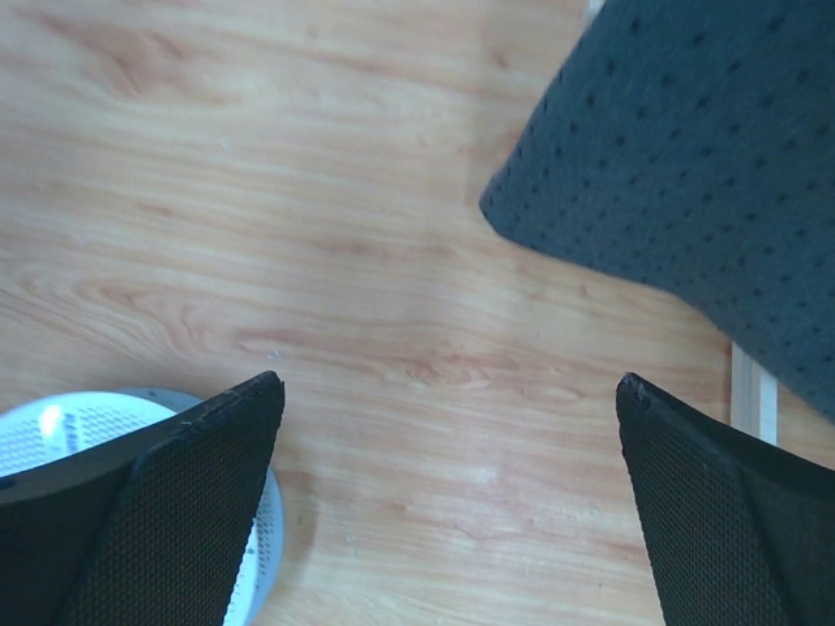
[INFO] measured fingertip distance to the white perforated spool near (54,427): 31 centimeters
